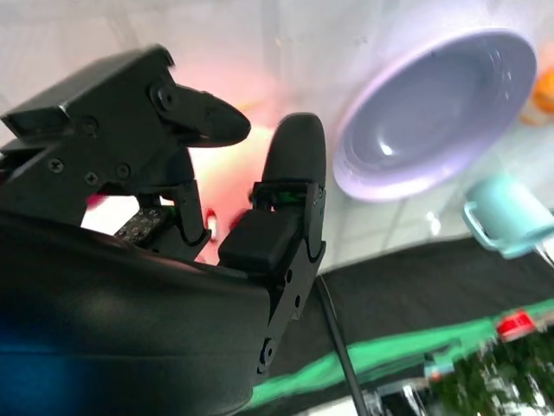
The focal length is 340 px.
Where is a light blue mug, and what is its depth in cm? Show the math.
Pixel: (511, 221)
Edges: (475, 185), (535, 249)
Apparent size = √((535 - 475)² + (249 - 185)²) = 88 px
Actual size ≈ 11.2 cm
Distance from the camera = focal length · actual size / apparent size = 340 · 11.2 / 88 = 43.3 cm
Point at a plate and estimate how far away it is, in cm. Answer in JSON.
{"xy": [433, 113], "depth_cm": 33.2}
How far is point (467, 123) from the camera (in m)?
0.346
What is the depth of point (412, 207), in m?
0.481
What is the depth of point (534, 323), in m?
0.964
